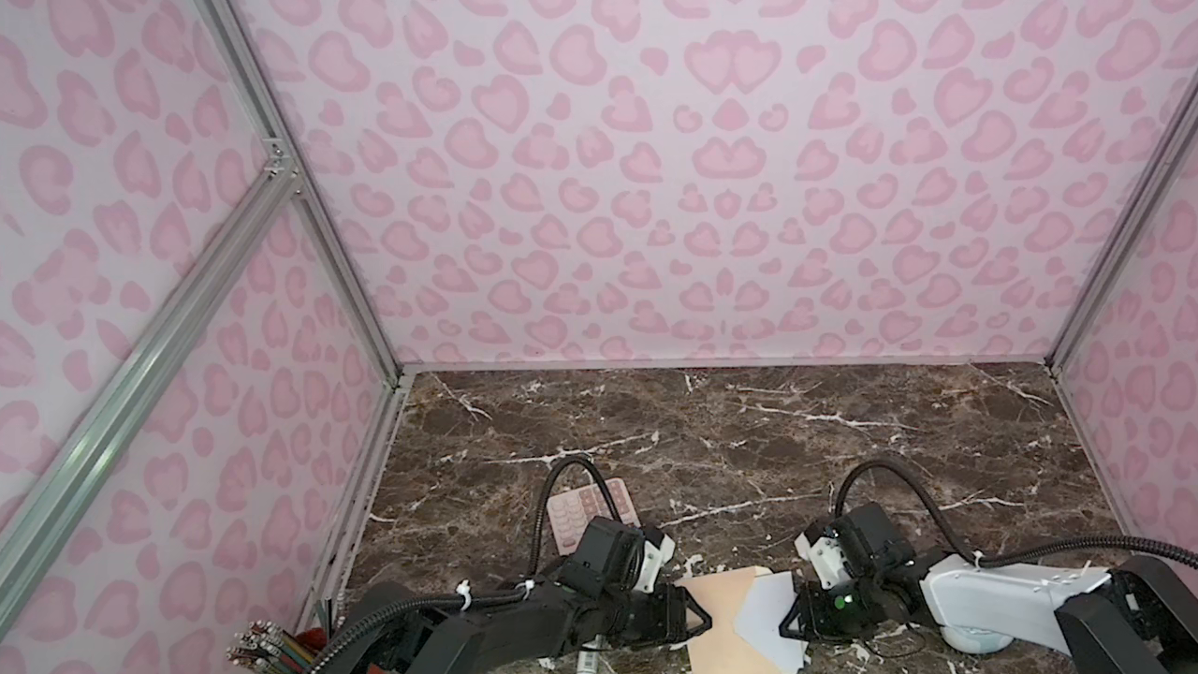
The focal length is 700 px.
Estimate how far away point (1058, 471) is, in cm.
108.4
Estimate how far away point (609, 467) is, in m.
1.10
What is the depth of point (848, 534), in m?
0.78
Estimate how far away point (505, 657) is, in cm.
59.2
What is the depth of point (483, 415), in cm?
117.1
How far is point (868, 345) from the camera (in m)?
1.25
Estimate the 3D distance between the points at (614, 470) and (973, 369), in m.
0.65
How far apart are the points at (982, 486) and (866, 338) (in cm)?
33.0
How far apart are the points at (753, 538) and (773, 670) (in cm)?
19.3
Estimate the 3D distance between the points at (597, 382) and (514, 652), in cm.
66.6
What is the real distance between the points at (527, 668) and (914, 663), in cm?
49.3
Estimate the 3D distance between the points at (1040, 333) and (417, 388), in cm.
109.2
